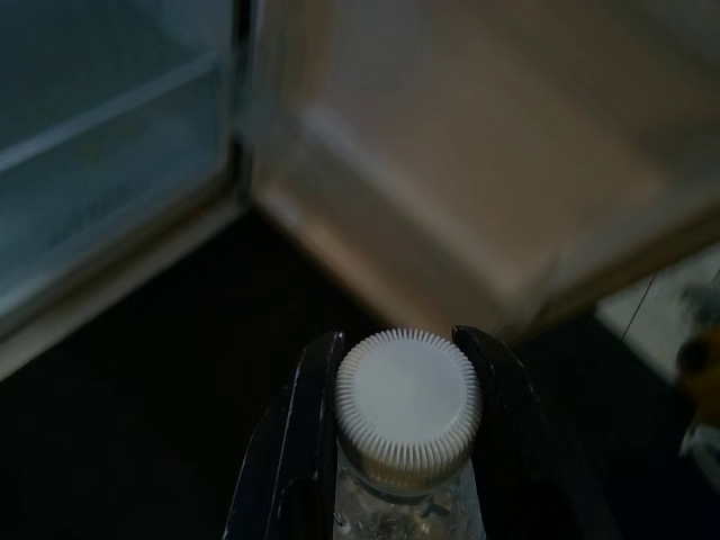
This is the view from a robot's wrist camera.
Which is nearer in depth, the spot at pixel (x=676, y=408) or the spot at pixel (x=18, y=342)?
A: the spot at pixel (x=676, y=408)
B: the spot at pixel (x=18, y=342)
=> B
What's the distance from my viewpoint to the spot at pixel (x=230, y=87)?
A: 274 millimeters
B: 553 millimeters
C: 2252 millimeters
D: 1116 millimeters
=> B
I want to know how far the spot at pixel (x=676, y=408) is from the spot at pixel (x=410, y=195).
A: 159 millimeters
B: 752 millimeters
C: 1638 millimeters
D: 345 millimeters
=> B
How far does the spot at pixel (x=623, y=321) lie from the point of view of this shot?
A: 3250 millimeters
B: 1748 millimeters
C: 6042 millimeters
D: 940 millimeters
=> D
Straight-line distance, the spot at pixel (x=18, y=342) to the spot at pixel (x=359, y=423)?
A: 805 millimeters
B: 549 millimeters
=> A
In this picture, how far from the camera is the spot at pixel (x=359, y=423)?
A: 50 millimeters
B: 79 millimeters
C: 124 millimeters
=> B
Depth of the spot at pixel (x=291, y=227) from the viewer?
A: 1216 millimeters
B: 734 millimeters
=> B
